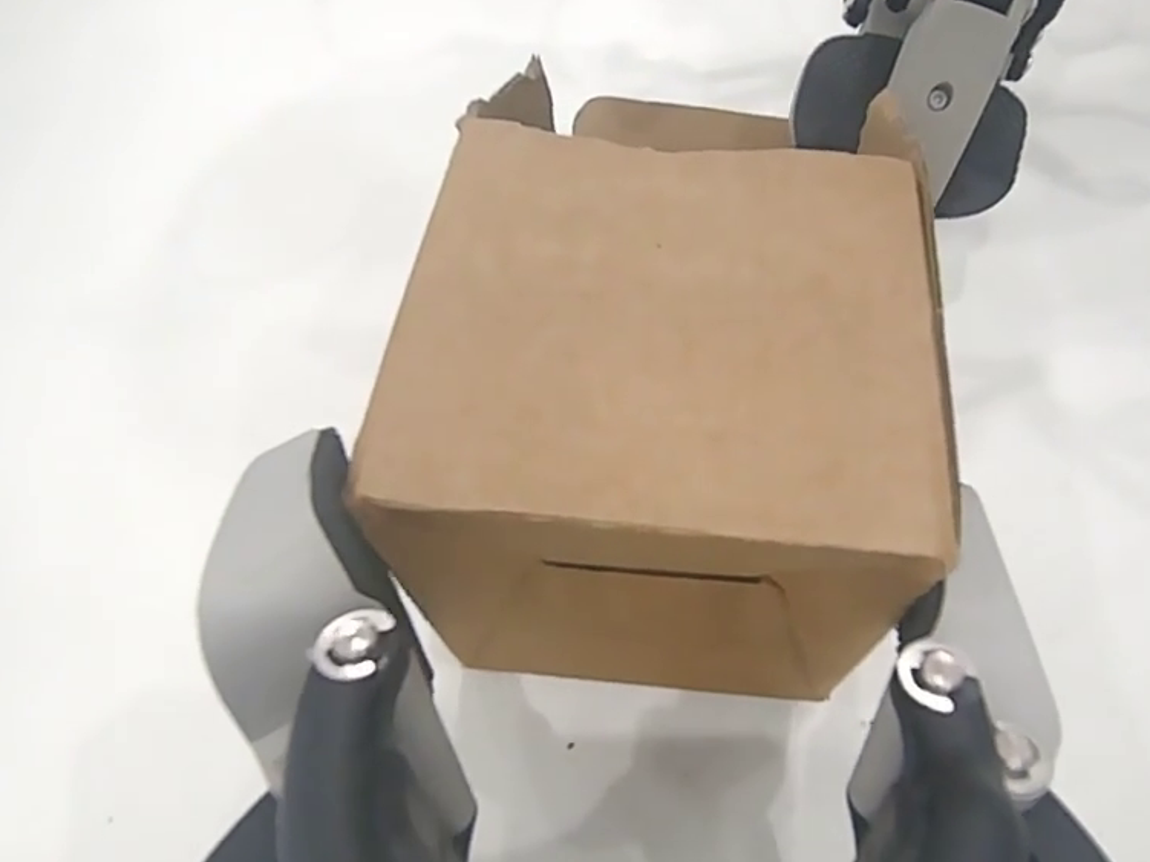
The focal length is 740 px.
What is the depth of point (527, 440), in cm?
9.4
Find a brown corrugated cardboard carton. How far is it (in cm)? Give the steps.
Position in the image: (659, 437)
Edges: (386, 350), (951, 419)
Size in the image = sqrt((951 - 386)^2 + (419 - 350)^2) = 569 px
Physical size: about 7.7 cm
Depth = focal length * physical size / size in the image = 740 * 7.7 / 569 = 10.0 cm
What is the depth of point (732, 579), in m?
0.10
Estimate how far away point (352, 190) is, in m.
0.24
